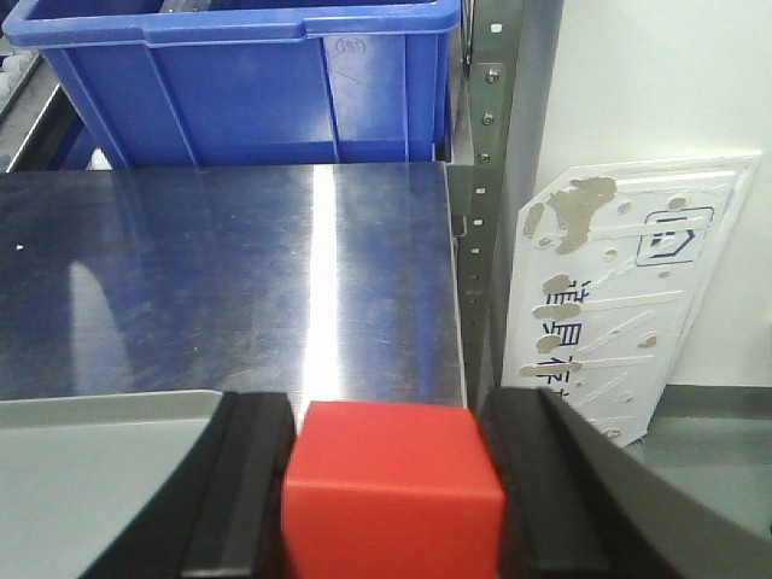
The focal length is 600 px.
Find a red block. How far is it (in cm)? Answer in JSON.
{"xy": [389, 489], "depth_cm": 8.6}
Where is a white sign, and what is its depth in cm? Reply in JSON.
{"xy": [627, 291], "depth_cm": 94.3}
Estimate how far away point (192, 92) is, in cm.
51.4
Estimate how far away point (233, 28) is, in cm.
45.1
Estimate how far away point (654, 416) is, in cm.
126.2
